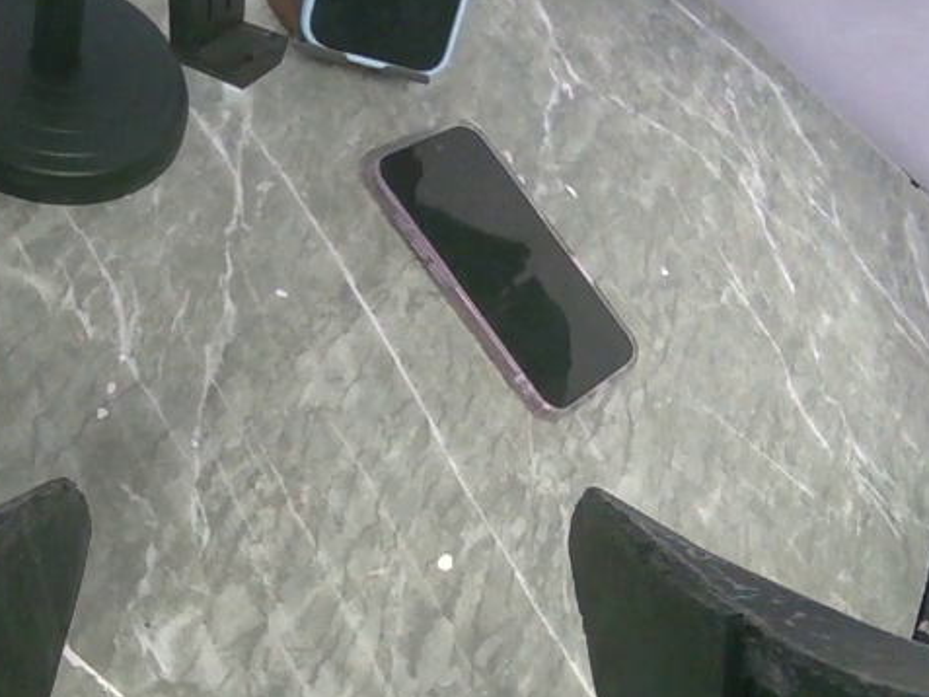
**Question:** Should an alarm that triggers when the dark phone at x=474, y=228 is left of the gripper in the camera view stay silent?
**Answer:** Yes.

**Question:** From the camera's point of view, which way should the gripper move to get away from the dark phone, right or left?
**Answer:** Left.

